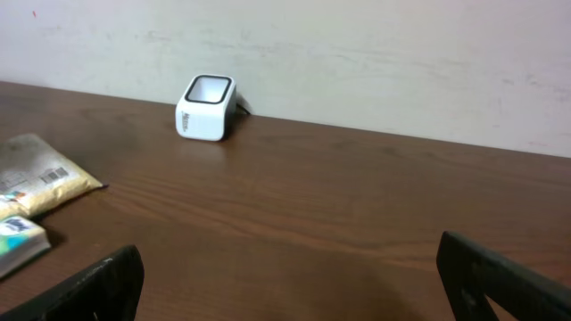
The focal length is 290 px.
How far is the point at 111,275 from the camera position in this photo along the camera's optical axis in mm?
73

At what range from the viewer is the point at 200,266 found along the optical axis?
0.29 metres

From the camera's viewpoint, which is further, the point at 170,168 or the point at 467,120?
the point at 467,120

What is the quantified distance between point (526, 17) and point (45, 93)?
0.96 meters

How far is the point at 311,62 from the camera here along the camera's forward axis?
1.818ft

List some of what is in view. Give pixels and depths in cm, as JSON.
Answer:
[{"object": "scanner", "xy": [207, 106], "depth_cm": 49.4}]

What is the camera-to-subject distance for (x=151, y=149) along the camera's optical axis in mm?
480

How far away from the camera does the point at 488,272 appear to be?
70 millimetres

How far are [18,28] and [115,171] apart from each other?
51.9 centimetres

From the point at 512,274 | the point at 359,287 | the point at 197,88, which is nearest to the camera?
the point at 512,274

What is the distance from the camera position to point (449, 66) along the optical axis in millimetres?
509

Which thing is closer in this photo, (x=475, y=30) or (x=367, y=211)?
(x=367, y=211)

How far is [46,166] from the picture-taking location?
35.1 centimetres

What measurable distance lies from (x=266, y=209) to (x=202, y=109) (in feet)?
0.73

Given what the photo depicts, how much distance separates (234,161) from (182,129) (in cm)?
12.4

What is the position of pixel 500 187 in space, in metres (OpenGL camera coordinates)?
(0.337, -0.044, -0.443)

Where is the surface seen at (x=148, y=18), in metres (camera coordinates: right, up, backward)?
(-0.269, 0.283, -0.576)

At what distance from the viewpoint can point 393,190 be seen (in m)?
0.42
